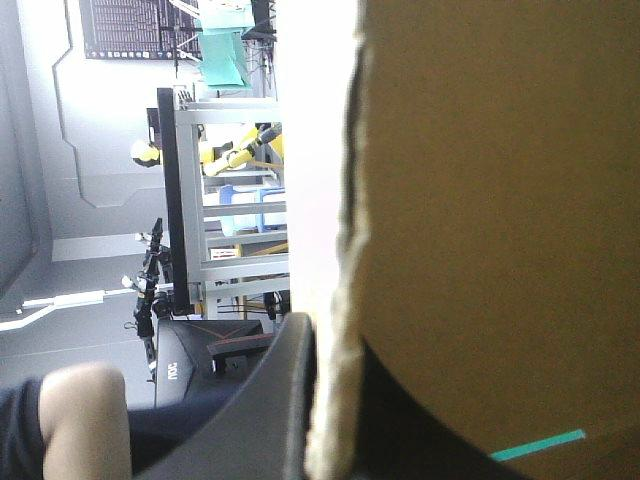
Q1. How much distance separates the camera from pixel (223, 428)?
A1. 0.070m

Q2. In three-dimensional space, how far apart are pixel (279, 428) and pixel (35, 246)?
A2. 4.957m

Q3. Q: distance between pixel (342, 387) and pixel (128, 30)?
A3. 4.589m

Q4. Q: distance between pixel (32, 236) and pixel (223, 428)?
A4. 4.954m

Q5. How far does pixel (32, 236) lie from the point of view of this shot?
A5. 4.366m

Q6. Estimate the camera's range to pixel (342, 387).
A6. 0.082m

